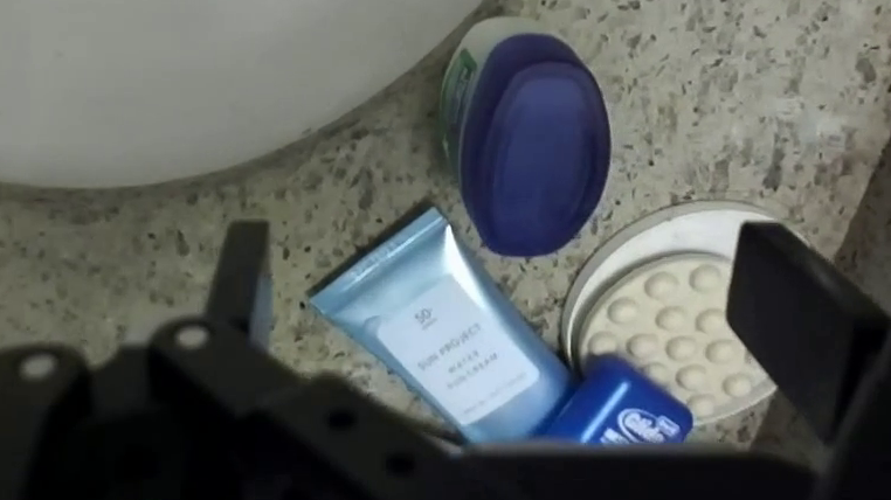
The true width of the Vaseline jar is 1.6in.
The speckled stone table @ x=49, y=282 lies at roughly 10.9in from the camera.
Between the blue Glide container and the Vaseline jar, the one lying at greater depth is the blue Glide container.
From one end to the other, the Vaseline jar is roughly 2.4in.
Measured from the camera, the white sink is 9.8in away.
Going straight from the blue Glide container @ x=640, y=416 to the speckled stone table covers 7.6in.
